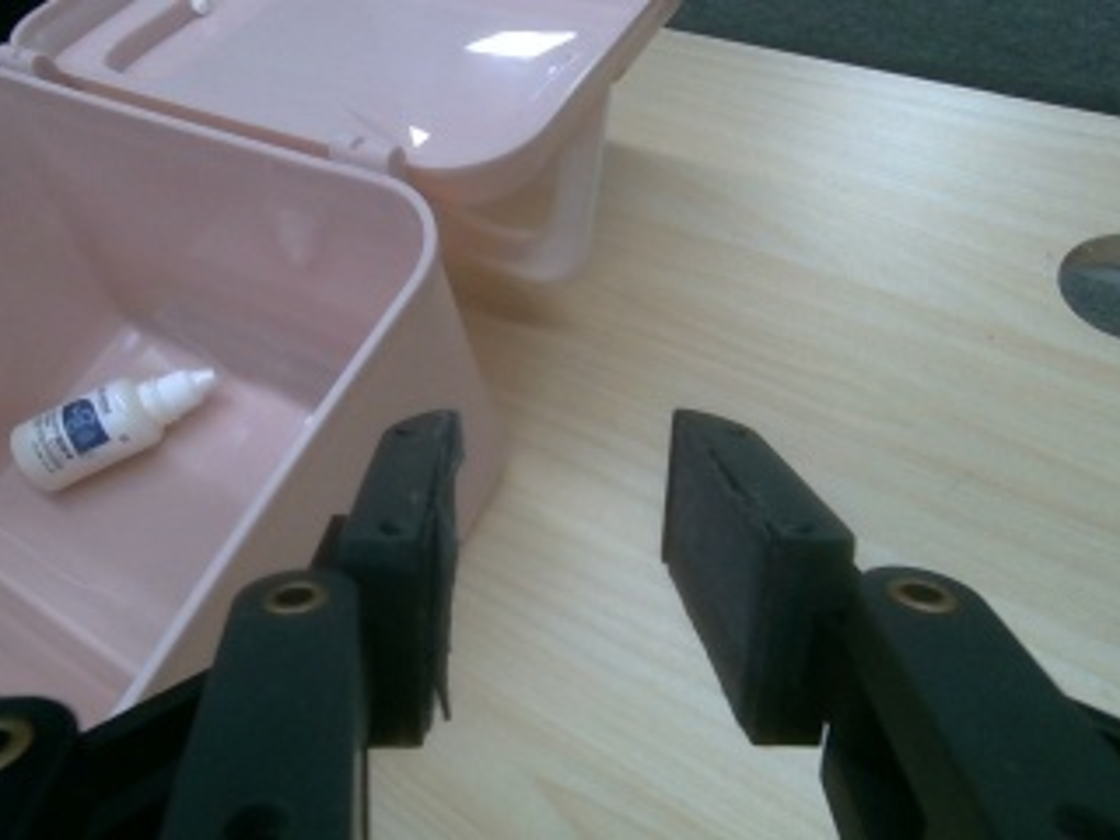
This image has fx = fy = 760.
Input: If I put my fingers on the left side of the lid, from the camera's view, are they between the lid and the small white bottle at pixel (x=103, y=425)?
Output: yes
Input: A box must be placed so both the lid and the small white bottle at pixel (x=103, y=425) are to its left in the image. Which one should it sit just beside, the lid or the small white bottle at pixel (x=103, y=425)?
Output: the lid
